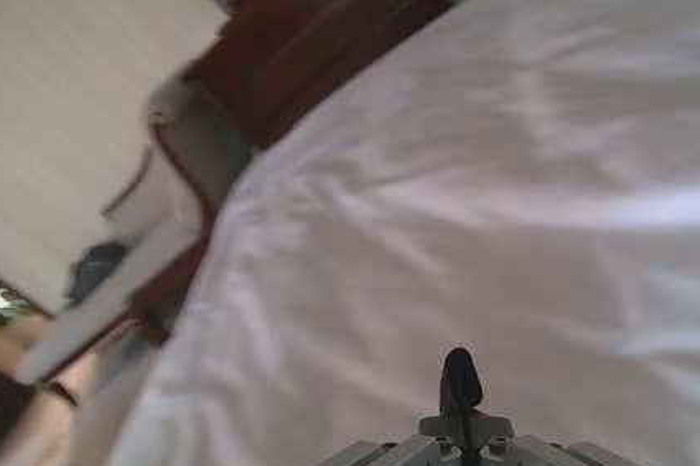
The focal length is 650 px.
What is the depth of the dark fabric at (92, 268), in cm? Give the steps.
Physical size ~ 41.3 cm
Endpoints: (66, 295), (118, 243)
Size in the image = sqrt((118 - 66)**2 + (295 - 243)**2) = 74 px
Depth = focal length * physical size / size in the image = 650 * 41.3 / 74 = 362.8 cm
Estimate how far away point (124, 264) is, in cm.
355.7
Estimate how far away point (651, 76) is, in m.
0.594
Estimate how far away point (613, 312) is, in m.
0.459
